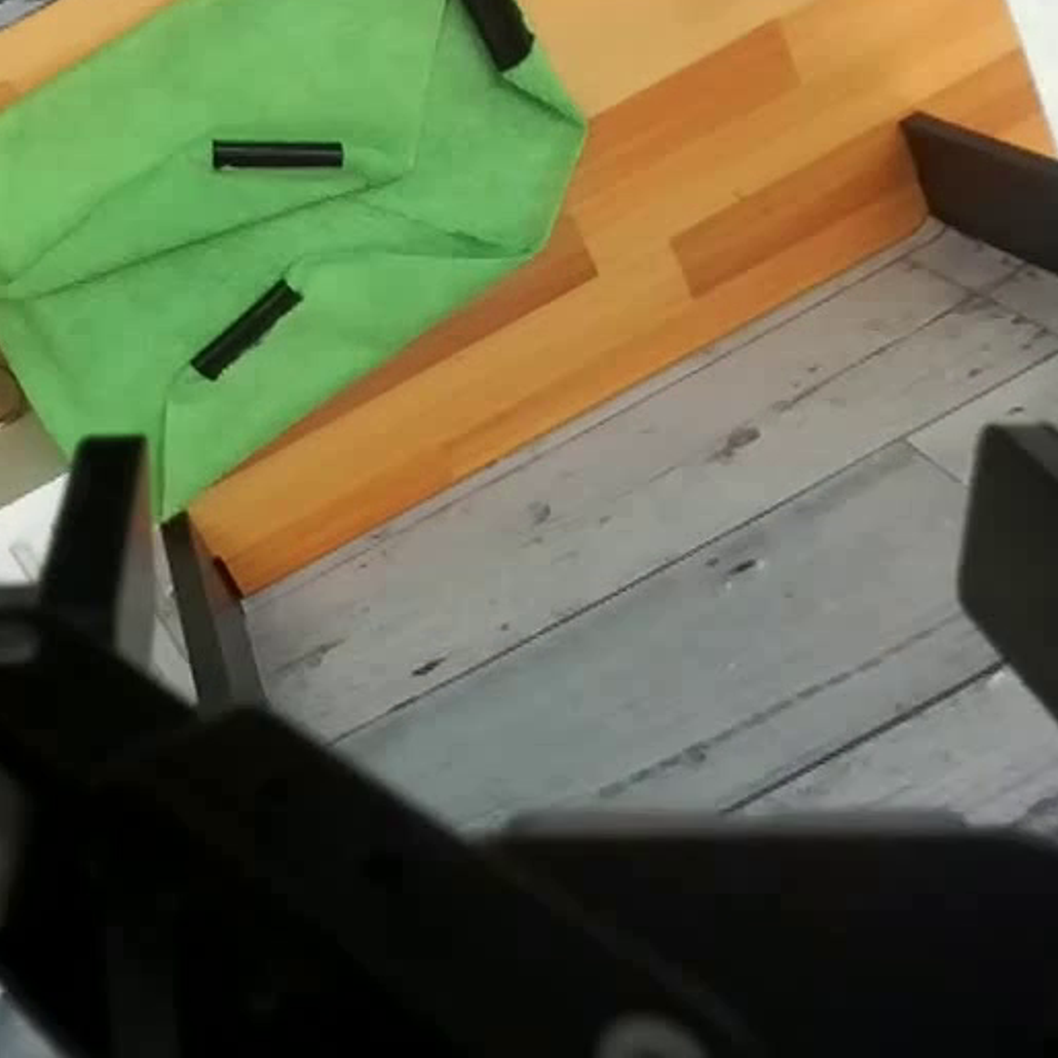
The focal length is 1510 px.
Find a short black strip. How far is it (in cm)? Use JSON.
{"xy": [280, 300], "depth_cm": 56.4}
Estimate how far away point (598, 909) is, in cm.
8.6
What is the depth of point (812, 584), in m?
0.461
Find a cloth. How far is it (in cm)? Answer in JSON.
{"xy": [116, 243], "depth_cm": 56.6}
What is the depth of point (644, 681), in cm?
46.0
